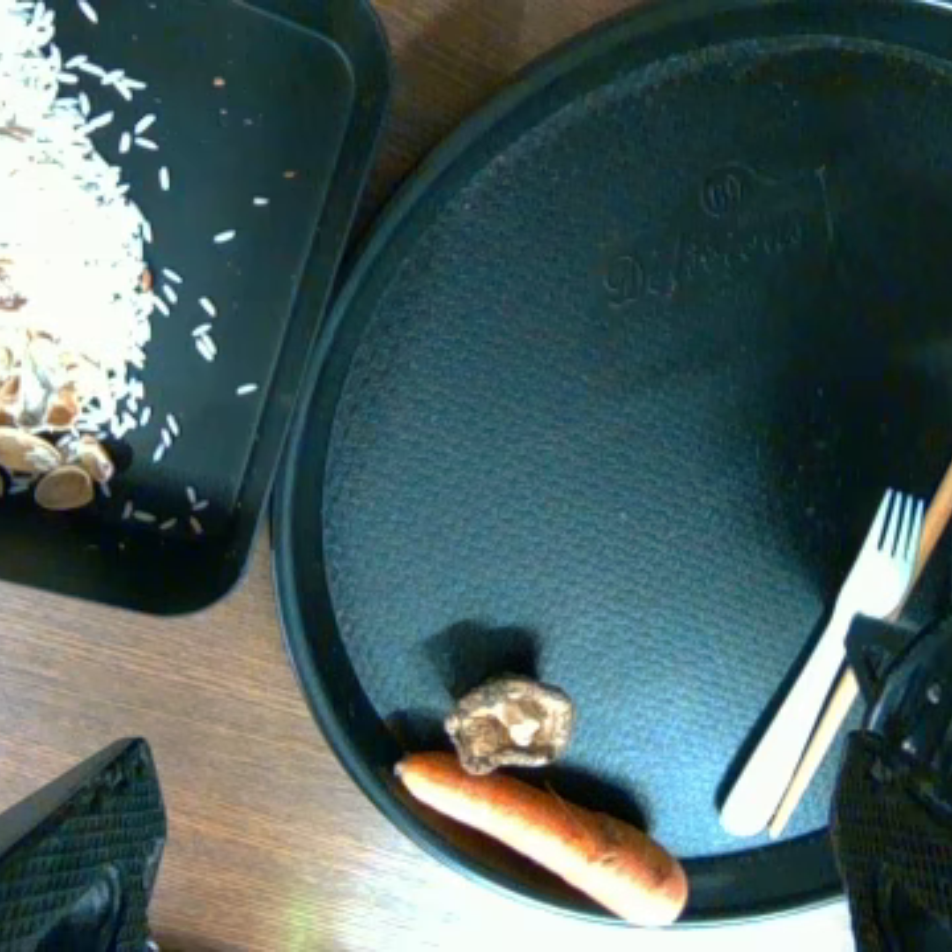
Horizontal side of the round tray at pixel (699, 273) where the fingertips appear: left
As seen in the photo, from the carrot the gripper is off to the left.
The way the carrot must go, vertically in the frame, to land at the round tray at pixel (699, 273) is up.
